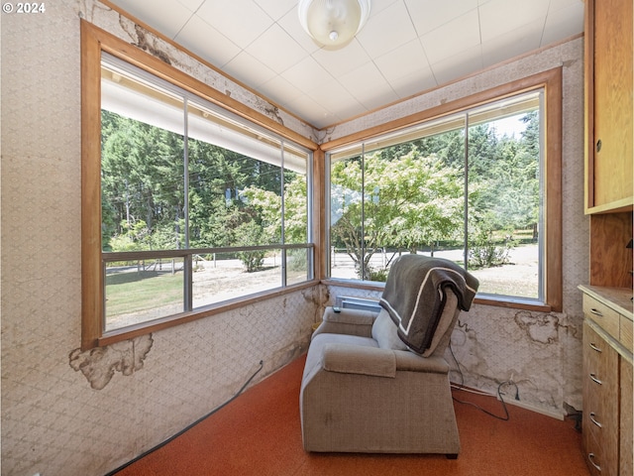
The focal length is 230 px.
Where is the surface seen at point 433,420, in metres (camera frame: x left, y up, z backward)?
(-0.65, -1.02, -1.29)

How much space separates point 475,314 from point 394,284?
2.56 ft

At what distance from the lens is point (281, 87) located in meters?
2.09

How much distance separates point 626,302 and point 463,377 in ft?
4.28

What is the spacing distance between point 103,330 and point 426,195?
267 centimetres

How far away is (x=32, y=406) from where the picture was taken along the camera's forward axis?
41.4 inches

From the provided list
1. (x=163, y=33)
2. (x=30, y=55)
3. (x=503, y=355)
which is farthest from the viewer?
(x=503, y=355)

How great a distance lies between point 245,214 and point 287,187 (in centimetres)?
66

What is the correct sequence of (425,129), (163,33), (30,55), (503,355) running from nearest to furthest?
(30,55)
(163,33)
(503,355)
(425,129)

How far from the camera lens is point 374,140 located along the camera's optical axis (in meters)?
2.56

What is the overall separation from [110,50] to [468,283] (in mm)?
2466

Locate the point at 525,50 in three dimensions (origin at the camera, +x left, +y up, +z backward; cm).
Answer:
(-152, 137, -167)

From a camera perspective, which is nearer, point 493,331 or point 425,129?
point 493,331

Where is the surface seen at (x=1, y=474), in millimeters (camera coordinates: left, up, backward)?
(1338, -1002, -974)

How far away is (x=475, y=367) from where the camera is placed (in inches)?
75.2

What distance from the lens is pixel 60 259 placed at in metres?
1.14

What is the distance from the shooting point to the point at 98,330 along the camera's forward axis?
1.24 m

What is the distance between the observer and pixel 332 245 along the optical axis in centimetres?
291

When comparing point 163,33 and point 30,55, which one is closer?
point 30,55

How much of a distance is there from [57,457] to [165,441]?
0.51m

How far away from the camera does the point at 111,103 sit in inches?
54.2

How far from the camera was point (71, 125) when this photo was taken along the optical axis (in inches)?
46.0

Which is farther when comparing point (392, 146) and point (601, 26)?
point (392, 146)
